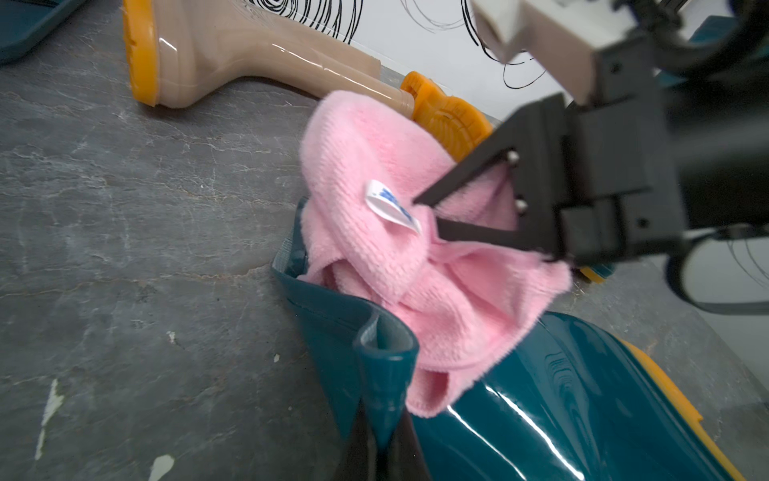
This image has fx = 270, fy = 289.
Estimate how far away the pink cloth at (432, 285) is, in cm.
12.9
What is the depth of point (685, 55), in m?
0.10
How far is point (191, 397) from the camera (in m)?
0.12
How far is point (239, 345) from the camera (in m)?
0.14
